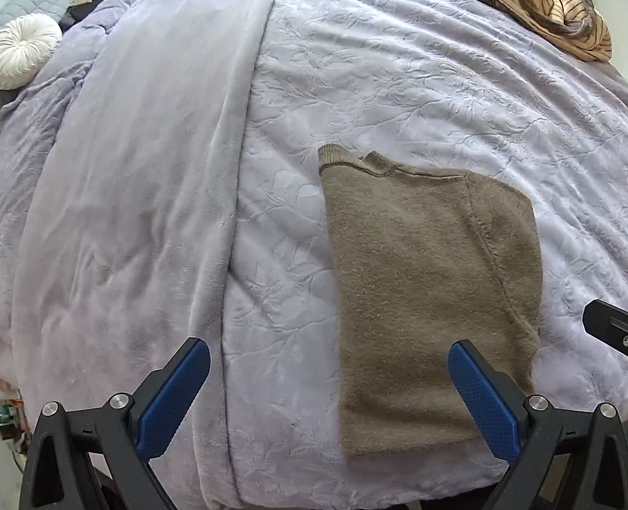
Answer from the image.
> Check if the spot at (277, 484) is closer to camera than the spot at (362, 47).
yes
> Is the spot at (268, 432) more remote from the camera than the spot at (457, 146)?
no
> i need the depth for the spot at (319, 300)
26.3cm
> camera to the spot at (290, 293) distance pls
26.8cm
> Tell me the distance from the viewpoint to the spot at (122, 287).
29.0cm
